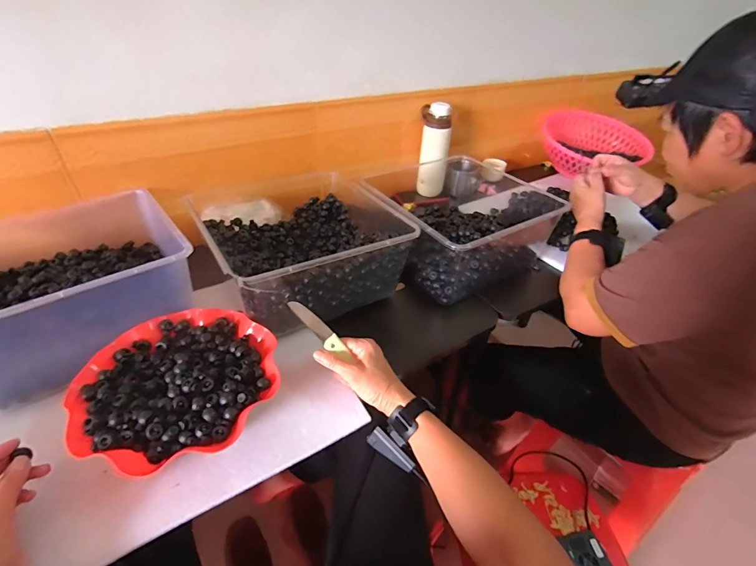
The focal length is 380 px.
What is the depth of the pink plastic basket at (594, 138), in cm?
111.6
